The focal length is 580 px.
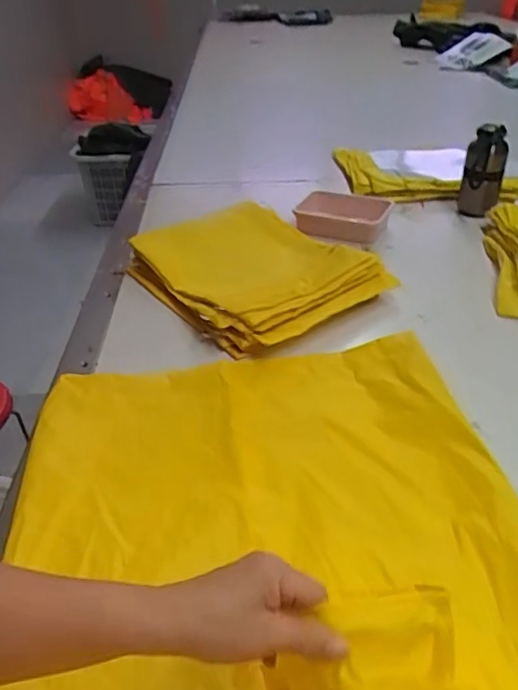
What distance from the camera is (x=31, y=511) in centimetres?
57.5

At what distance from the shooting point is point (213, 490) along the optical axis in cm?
59.1

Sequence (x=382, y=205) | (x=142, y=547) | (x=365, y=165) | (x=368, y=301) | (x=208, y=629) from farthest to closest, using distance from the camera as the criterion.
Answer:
1. (x=365, y=165)
2. (x=382, y=205)
3. (x=368, y=301)
4. (x=142, y=547)
5. (x=208, y=629)

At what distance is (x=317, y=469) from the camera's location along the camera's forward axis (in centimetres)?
62.6

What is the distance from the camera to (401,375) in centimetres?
73.2

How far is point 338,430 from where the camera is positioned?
67.5cm

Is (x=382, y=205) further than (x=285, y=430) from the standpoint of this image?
Yes

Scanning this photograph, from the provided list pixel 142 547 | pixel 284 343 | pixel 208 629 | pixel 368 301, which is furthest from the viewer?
pixel 368 301

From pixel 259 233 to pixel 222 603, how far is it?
76.3cm

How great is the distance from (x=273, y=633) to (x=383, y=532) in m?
0.232

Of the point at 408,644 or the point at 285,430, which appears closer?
the point at 408,644

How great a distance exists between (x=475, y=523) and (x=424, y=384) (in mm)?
200

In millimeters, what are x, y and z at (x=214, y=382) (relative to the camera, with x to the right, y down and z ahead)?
(-54, 46, 711)

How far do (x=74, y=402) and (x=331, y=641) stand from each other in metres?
0.438

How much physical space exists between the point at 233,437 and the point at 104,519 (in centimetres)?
16.3

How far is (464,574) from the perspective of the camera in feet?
1.695

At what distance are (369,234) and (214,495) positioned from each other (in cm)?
70.5

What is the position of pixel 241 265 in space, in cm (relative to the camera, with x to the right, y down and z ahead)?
(-2.8, -13.0, 96.0)

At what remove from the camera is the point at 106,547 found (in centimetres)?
55.3

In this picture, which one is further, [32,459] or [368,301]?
[368,301]

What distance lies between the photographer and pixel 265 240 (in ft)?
3.299

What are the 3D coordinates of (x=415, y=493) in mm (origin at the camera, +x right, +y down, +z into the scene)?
(158, 151, 588)

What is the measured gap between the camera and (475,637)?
0.485 m
